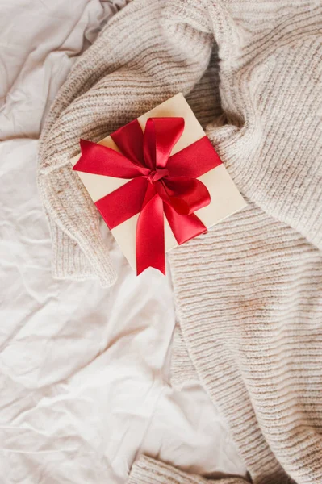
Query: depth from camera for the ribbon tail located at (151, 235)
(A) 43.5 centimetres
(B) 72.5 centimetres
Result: B
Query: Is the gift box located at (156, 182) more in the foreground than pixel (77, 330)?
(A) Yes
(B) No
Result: A
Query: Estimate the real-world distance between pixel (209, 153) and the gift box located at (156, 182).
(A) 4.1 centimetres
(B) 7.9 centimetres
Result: B
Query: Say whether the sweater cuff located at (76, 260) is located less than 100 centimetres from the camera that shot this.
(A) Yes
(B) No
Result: A
